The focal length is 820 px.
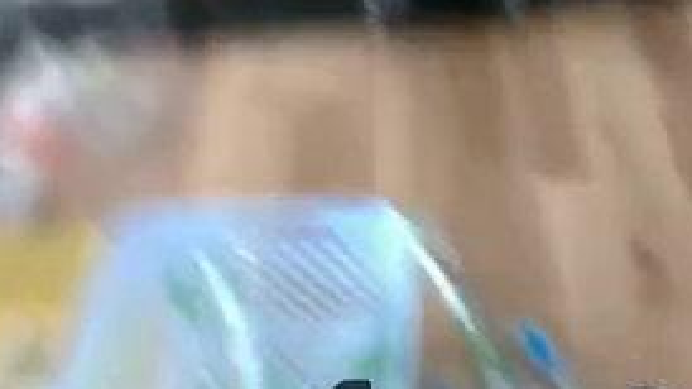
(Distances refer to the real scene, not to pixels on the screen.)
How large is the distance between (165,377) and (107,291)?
0.052 m

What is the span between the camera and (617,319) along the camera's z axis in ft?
1.365

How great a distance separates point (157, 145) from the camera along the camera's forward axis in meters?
0.586

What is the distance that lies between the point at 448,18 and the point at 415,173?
0.177 metres

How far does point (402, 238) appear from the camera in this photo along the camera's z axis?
378 millimetres

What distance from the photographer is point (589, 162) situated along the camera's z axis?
506mm

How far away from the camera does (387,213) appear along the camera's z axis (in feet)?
1.249

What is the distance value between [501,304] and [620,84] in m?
0.210

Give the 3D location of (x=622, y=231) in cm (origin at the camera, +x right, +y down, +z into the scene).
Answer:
(16.0, 2.1, 46.1)

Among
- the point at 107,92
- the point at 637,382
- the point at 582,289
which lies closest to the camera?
the point at 637,382

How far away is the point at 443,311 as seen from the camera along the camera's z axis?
440 mm

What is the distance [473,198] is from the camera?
0.500m

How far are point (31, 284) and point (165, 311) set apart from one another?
0.099 metres

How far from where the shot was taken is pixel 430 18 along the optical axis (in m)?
0.652

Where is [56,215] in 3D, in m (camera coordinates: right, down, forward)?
(-0.182, 0.015, 0.541)

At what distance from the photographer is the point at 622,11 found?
0.620 m

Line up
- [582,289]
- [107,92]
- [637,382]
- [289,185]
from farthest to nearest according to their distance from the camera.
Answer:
1. [107,92]
2. [289,185]
3. [582,289]
4. [637,382]

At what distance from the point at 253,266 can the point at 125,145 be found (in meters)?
0.221

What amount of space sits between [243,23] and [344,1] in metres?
0.084

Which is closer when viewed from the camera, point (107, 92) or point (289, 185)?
point (289, 185)

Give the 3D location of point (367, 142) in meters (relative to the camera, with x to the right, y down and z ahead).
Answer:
(0.016, -0.033, 0.554)

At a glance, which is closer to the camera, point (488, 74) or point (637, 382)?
point (637, 382)

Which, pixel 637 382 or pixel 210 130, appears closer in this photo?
pixel 637 382
